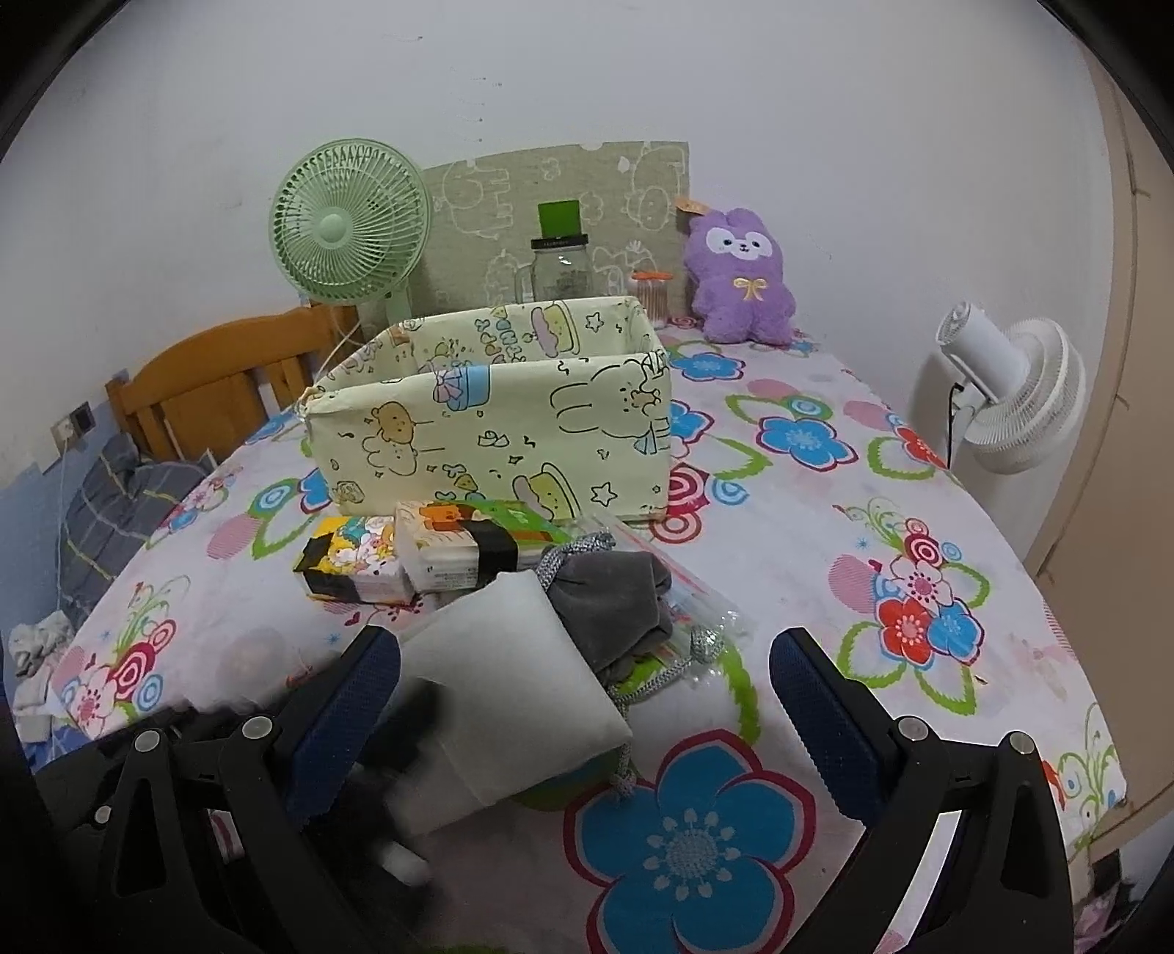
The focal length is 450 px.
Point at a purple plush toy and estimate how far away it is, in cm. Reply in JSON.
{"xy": [743, 299], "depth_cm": 48.8}
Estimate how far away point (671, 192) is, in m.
0.535
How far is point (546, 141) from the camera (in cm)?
49.8
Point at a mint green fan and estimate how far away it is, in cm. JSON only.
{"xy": [352, 210], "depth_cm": 37.5}
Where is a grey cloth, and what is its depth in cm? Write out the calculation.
Position in the image: (605, 597)
Endpoints: (586, 552), (650, 652)
Apparent size = sqrt((650 - 586)^2 + (652 - 552)^2) = 119 px
Actual size: about 4.4 cm
Depth = focal length * actual size / apparent size = 450 * 4.4 / 119 = 16.6 cm
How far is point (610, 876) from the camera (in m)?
0.108
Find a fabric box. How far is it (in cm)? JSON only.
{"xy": [540, 405], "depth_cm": 20.8}
